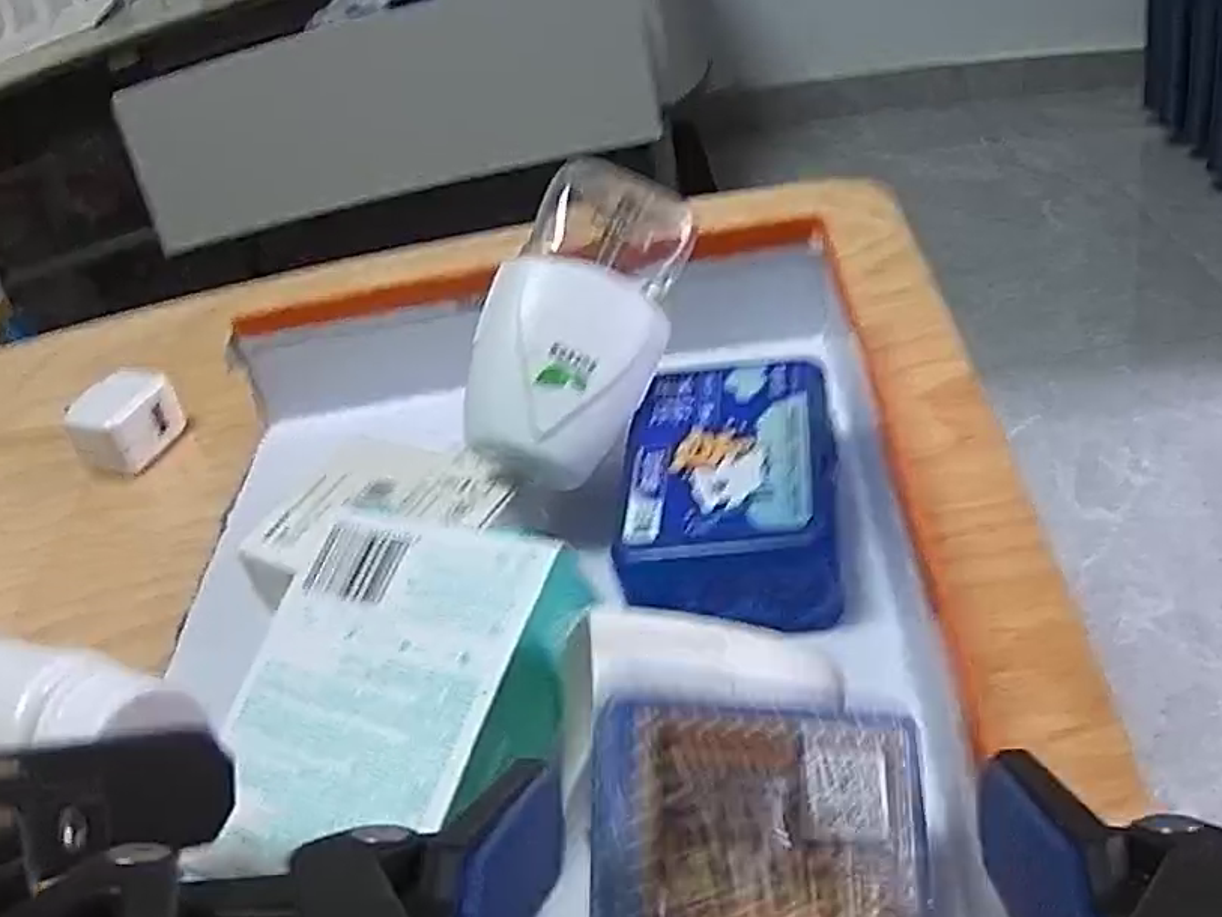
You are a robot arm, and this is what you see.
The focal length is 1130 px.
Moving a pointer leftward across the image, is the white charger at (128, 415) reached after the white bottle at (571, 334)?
yes
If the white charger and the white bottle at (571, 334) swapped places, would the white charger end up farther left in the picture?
no
